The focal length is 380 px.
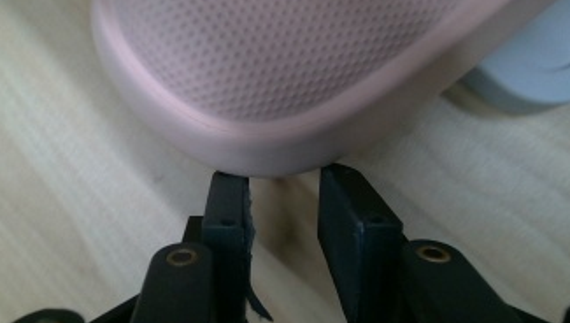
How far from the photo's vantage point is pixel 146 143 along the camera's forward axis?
126 mm

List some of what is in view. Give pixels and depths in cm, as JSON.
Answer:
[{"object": "pink slipper", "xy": [293, 53], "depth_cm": 7.7}]

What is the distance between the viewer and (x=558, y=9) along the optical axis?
0.118 metres

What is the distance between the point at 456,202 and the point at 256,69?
0.273 feet

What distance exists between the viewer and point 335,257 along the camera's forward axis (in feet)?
0.283

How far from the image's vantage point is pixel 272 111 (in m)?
0.079

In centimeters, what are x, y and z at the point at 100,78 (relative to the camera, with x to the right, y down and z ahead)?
(-6.4, -2.9, 12.8)

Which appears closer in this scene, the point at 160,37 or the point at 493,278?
the point at 160,37

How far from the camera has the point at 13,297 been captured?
0.396 feet

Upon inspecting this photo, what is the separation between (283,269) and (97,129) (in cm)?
7.9

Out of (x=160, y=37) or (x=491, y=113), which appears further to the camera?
(x=491, y=113)

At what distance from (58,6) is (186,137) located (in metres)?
0.091

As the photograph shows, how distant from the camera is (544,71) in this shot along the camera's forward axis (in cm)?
11.6

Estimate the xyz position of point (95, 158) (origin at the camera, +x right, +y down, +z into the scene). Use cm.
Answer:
(-6.5, -0.1, 12.5)

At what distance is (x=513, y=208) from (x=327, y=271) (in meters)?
0.062

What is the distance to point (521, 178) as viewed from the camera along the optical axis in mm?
127

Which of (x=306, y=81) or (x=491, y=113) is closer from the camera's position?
(x=306, y=81)

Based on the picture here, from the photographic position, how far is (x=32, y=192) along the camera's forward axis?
0.407ft
